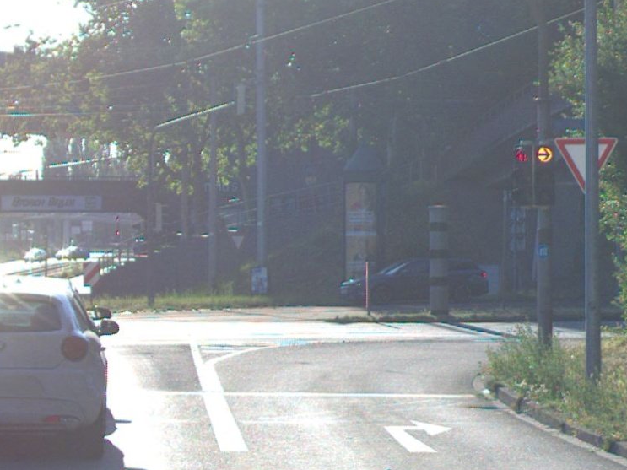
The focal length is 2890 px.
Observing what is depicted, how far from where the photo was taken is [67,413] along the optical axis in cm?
2366

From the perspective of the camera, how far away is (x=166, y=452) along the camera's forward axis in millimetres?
24661

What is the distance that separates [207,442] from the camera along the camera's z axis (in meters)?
25.8

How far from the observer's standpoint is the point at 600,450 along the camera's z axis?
25.3m
